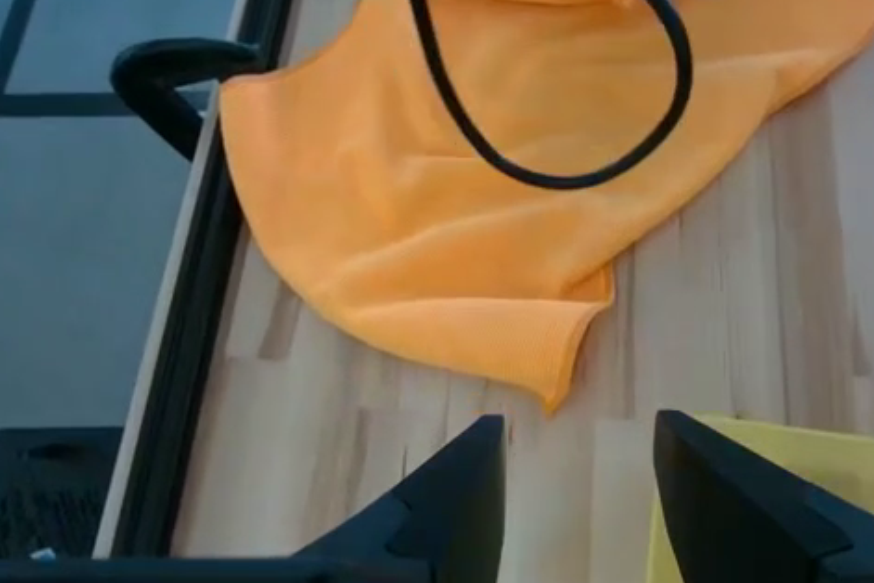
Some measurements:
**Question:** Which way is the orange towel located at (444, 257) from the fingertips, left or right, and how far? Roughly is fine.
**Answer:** Left: 5 cm.

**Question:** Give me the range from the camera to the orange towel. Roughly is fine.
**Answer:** 34 cm.

